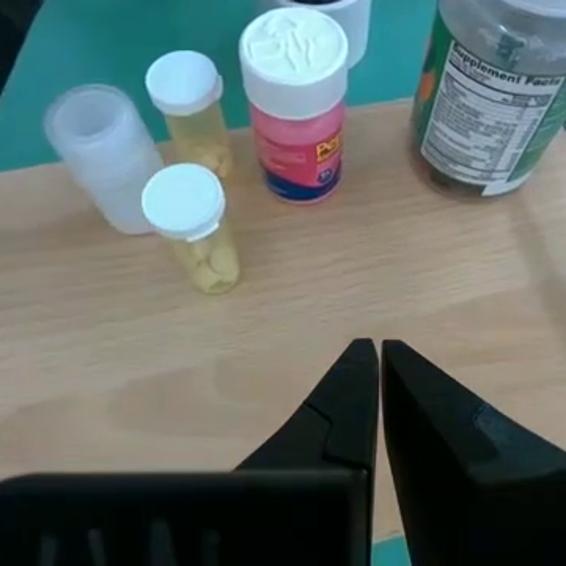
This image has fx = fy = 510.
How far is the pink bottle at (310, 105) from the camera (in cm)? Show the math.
Actual size ≈ 3.4 cm
Endpoints: (250, 105), (343, 105)
Size in the image = 343 − 250 = 93 px
Depth = focal length × actual size / size in the image = 510 × 3.4 / 93 = 18.6 cm
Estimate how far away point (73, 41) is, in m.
0.461
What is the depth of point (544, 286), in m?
0.225
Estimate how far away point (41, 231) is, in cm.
22.9
